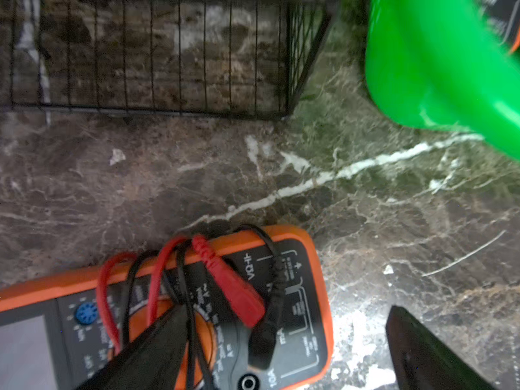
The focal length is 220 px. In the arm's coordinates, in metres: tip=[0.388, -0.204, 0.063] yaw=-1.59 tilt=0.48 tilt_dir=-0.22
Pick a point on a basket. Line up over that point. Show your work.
Basket: pixel (174, 57)
Spot straight below the gripper: (284, 304)
Offset right in the image ≈ -0.066 m
Offset up in the image ≈ 0.131 m
Image right, in the arm's axes = (cos(yaw), sin(yaw)) = (cos(-1.59), sin(-1.59)) = (-0.019, -1.000)
Image up, in the arm's axes = (-sin(yaw), cos(yaw)) = (1.000, -0.019)
Move = offset right × image right + offset up × image up = -0.066 × (-0.019, -1.000) + 0.131 × (1.000, -0.019) = (0.132, 0.064) m
Goal = tip + move = (0.388, -0.204) + (0.132, 0.064) = (0.520, -0.140) m
Length of the move = √(0.132² + 0.064²) = 0.147 m
Lined up to begin with (within 0.02 m)? 0.147 ≥ 0.02, so no
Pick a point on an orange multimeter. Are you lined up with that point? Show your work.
Orange multimeter: pixel (46, 342)
Spot straight below the gripper: (284, 304)
Offset right in the image ≈ -0.108 m
Offset up in the image ≈ -0.011 m
Image right, in the arm's axes = (cos(yaw), sin(yaw)) = (cos(-1.59), sin(-1.59)) = (-0.019, -1.000)
Image up, in the arm's axes = (-sin(yaw), cos(yaw)) = (1.000, -0.019)
Move = offset right × image right + offset up × image up = -0.108 × (-0.019, -1.000) + (-0.011) × (1.000, -0.019) = (-0.009, 0.108) m
Goal = tip + move = (0.388, -0.204) + (-0.009, 0.108) = (0.379, -0.096) m
Length of the move = √((-0.009)² + 0.108²) = 0.108 m
Lined up (within 0.02 m)? 0.108 ≥ 0.02, so no
